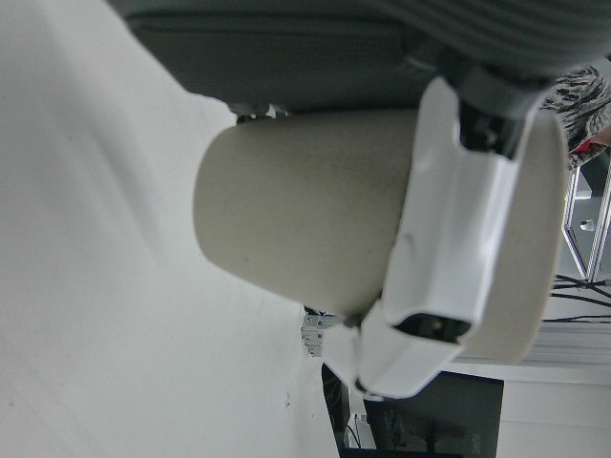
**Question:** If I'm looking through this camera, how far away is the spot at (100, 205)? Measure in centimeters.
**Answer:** Maybe 28.6 centimeters.

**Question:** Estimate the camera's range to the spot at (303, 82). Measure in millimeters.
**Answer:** 88 millimeters or so.

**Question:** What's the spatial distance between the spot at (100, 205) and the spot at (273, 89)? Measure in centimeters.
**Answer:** It's about 23.2 centimeters.

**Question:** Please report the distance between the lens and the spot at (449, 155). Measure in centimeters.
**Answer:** 7.5 centimeters.

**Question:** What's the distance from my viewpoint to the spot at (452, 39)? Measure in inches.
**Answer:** Maybe 2.5 inches.

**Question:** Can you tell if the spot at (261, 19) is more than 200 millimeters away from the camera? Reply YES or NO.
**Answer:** NO.

